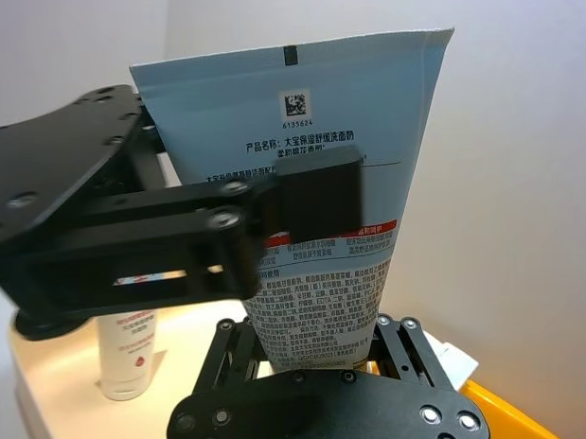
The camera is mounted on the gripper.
### Camera-to-spot at (575,274) range (mm)?
324 millimeters

### Estimate the camera's range to the spot at (77,348). [mm]
404 millimeters

### Find the depth of the pale-blue tube at (342,271). [mm]
Not visible? Then just say None.
118 millimeters

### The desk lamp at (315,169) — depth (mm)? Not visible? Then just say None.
None

